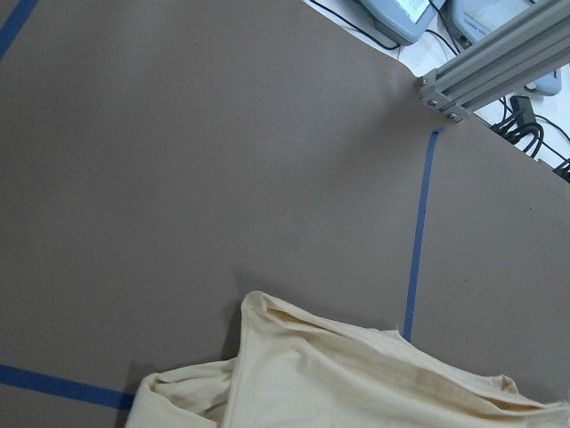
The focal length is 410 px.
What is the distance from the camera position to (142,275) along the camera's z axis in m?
0.30

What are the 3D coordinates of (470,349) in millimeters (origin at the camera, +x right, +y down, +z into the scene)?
(193, 138, 432)

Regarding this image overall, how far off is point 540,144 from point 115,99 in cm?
58.4

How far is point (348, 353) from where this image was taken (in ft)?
1.18

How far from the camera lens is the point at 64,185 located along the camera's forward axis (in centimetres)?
28.6

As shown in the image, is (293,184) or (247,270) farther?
(293,184)

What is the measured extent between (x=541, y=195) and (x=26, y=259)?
0.60 meters

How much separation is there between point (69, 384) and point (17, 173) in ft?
0.47

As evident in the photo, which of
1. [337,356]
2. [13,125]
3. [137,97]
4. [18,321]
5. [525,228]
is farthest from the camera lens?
[525,228]

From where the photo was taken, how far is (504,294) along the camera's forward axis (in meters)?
0.48

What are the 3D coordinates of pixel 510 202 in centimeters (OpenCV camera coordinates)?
(28.7, -1.7, 52.8)

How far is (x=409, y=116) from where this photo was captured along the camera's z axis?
471 mm

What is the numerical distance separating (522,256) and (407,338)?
0.738ft

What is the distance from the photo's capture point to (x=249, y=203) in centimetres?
35.1

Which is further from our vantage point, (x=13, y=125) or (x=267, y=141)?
(x=267, y=141)

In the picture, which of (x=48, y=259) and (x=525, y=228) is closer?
(x=48, y=259)

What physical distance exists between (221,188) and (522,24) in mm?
315

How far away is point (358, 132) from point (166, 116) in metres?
0.20

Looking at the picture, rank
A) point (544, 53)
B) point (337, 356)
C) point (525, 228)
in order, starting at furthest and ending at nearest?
point (525, 228)
point (544, 53)
point (337, 356)

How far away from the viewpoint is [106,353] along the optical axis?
275 mm

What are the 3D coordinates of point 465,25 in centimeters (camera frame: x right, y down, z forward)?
(30.8, -32.7, 70.7)

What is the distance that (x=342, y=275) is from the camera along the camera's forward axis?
0.38 metres

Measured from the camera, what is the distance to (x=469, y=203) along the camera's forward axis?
48.9cm
